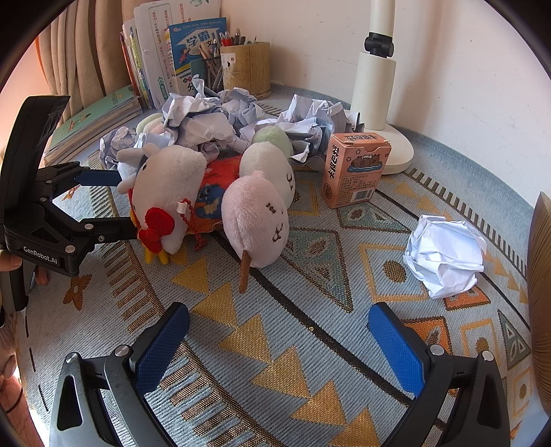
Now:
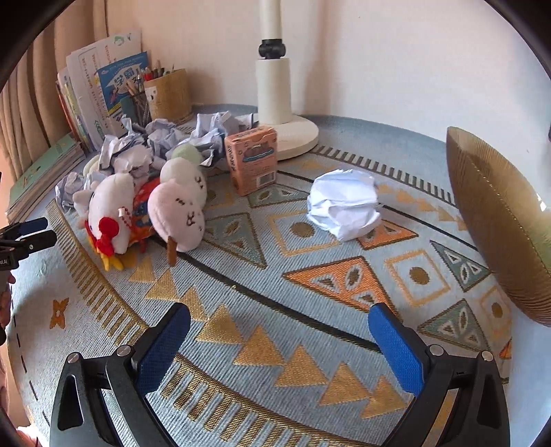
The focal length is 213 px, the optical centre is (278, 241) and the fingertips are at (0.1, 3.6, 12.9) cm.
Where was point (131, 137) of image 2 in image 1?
[214, 101]
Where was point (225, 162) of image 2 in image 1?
[320, 162]
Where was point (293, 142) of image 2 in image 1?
[391, 159]
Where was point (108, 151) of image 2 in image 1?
[181, 107]
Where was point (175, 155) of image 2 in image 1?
[262, 138]
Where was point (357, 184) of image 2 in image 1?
[470, 243]
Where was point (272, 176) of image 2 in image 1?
[369, 193]
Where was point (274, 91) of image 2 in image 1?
[375, 92]
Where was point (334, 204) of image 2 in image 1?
[444, 261]
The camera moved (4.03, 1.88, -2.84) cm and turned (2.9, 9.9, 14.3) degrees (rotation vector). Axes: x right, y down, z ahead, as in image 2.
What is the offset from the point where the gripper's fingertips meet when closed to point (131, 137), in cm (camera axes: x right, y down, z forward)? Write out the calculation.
Match in image 1: (214, 101)
Lens distortion: too large to triangulate
Estimated depth ≈ 15.0 cm
Right of the camera ≈ -14.1 cm
Down from the camera ≈ -10.0 cm
Offset = (right, down, depth) − fingertips = (-14.1, -10.0, 15.0) − (0.1, 3.6, 12.9) = (-14.2, -13.6, 2.1) cm
Between the fingers? no
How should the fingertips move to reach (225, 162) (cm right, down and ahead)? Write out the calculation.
Match in image 1: (320, 162)
Lens distortion: too large to triangulate
Estimated depth ≈ 19.0 cm
Right of the camera ≈ -5.1 cm
Down from the camera ≈ -7.6 cm
Offset = (right, down, depth) − fingertips = (-5.1, -7.6, 19.0) − (0.1, 3.6, 12.9) = (-5.2, -11.2, 6.1) cm
Between the fingers? no
